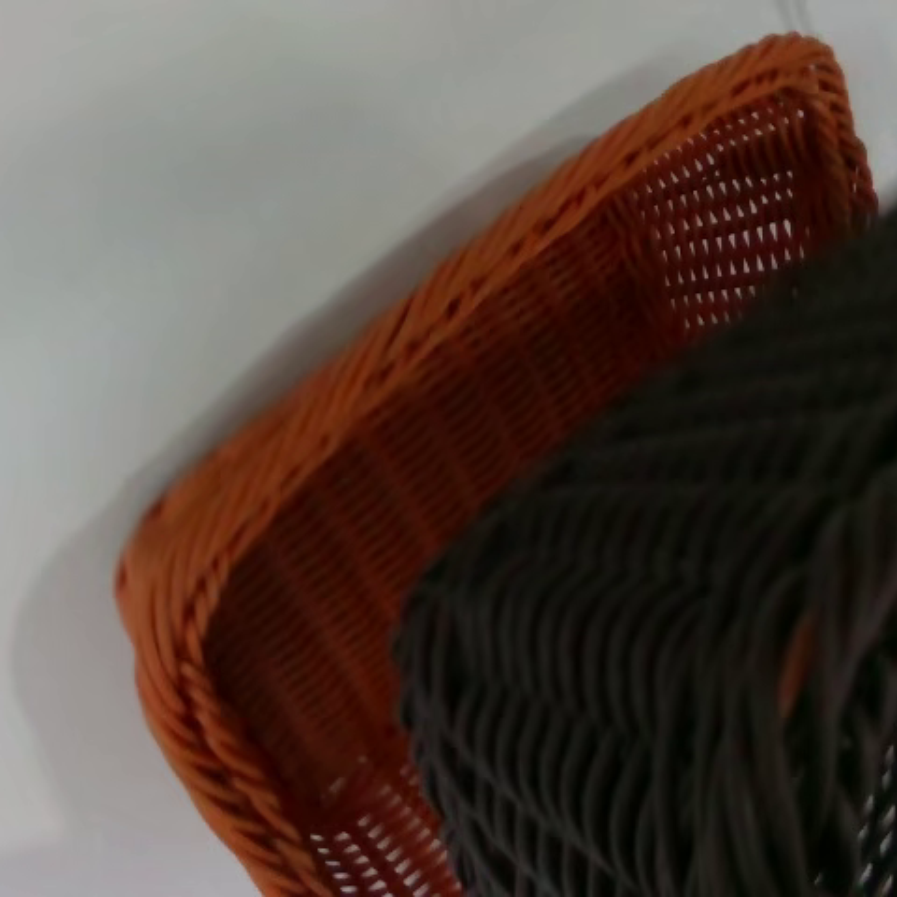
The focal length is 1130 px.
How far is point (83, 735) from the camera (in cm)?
33.1
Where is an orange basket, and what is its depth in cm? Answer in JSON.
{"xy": [419, 451], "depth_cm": 38.0}
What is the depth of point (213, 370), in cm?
33.5
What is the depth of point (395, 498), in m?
0.376
